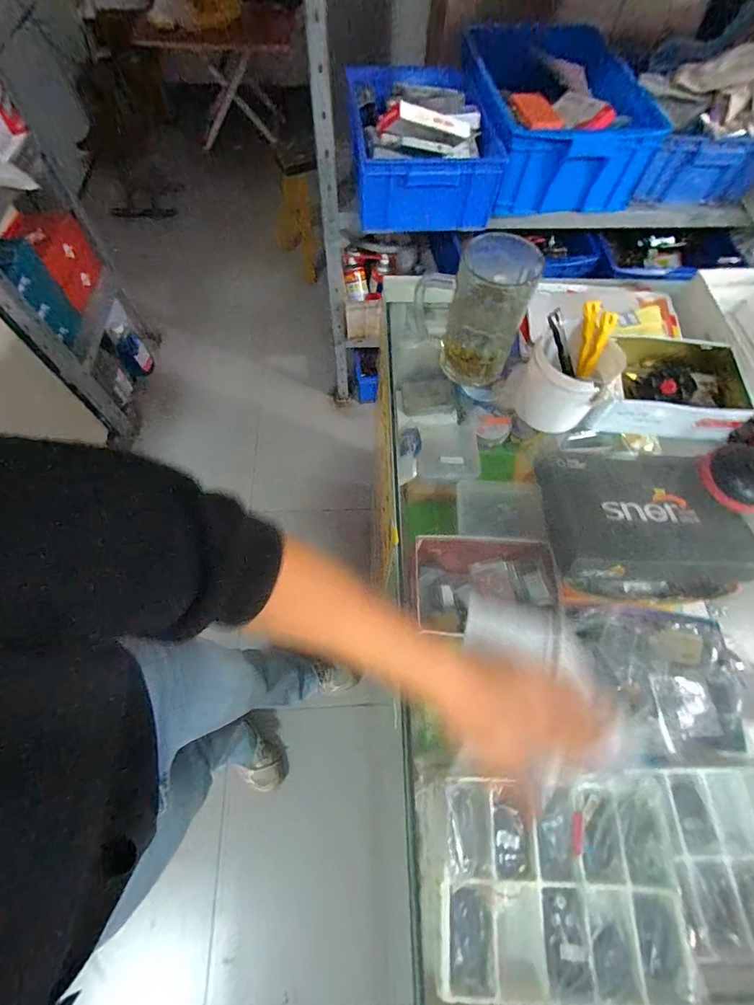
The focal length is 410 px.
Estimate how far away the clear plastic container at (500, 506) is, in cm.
66.5
